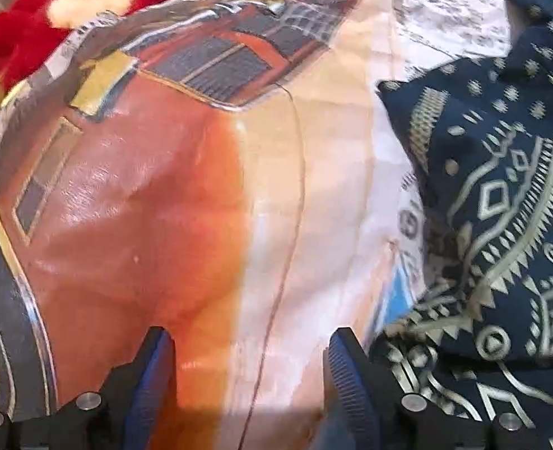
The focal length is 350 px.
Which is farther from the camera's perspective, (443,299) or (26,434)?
(443,299)

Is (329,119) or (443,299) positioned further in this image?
(329,119)

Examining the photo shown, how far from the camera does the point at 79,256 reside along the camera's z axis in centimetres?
10.4

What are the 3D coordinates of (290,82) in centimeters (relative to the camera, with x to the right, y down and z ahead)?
(0.8, -7.5, 16.9)

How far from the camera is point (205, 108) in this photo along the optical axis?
14.0cm

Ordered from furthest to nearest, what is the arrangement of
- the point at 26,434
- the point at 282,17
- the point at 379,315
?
the point at 282,17 → the point at 379,315 → the point at 26,434

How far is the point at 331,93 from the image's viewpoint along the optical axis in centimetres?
18.0

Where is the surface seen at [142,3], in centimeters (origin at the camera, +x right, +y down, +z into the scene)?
(-14.5, -25.5, 31.0)

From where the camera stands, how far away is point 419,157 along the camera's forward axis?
16.8 centimetres

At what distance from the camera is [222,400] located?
11.8 centimetres

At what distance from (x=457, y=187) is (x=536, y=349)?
0.259ft

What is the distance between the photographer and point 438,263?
5.76 inches

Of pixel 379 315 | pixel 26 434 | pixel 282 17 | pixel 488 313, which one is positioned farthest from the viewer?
pixel 282 17

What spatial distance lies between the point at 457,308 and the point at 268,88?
130mm

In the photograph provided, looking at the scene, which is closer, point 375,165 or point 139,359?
point 139,359

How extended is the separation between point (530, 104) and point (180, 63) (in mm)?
223

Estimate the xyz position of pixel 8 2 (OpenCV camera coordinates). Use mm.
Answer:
(-1062, -953, 858)

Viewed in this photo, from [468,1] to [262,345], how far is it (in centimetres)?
31.1

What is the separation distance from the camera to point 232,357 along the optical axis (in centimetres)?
12.5

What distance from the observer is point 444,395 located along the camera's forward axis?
0.108 meters

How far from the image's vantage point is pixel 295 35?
198 millimetres

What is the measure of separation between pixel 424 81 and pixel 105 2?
0.333 meters

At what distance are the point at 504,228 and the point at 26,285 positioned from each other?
19.1 cm
